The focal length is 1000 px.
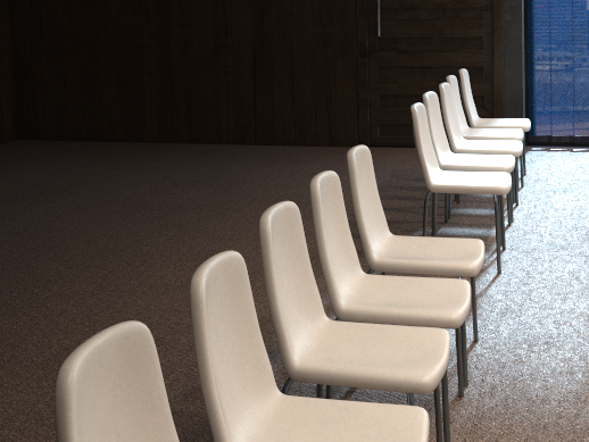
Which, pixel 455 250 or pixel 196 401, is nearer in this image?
pixel 196 401

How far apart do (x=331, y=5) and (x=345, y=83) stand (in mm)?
786

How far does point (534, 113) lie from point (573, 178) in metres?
1.61

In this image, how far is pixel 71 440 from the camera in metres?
1.90

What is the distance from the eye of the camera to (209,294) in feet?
8.43

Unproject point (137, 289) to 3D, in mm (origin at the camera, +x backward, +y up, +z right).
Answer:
(-5463, -356, -845)

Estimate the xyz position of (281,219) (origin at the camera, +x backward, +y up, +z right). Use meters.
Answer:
(-3.23, 0.01, -0.04)

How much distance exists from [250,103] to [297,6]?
1.11 m

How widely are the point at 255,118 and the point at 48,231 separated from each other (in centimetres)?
373

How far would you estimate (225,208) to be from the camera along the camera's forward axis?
7.34 meters

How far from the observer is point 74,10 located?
34.2ft

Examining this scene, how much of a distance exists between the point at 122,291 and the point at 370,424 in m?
2.95

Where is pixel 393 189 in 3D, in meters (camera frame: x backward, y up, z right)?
(-7.88, 0.25, 0.78)

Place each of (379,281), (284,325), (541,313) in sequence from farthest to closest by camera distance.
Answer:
1. (541,313)
2. (379,281)
3. (284,325)

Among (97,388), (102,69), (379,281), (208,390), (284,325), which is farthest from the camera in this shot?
(102,69)

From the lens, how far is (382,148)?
32.2 feet

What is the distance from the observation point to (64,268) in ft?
19.3

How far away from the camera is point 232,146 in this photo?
1017 centimetres

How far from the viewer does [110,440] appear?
211 cm

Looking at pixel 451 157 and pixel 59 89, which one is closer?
pixel 451 157

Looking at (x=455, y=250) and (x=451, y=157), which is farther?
(x=451, y=157)

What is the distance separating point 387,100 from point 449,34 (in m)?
0.90

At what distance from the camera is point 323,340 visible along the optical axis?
331 cm
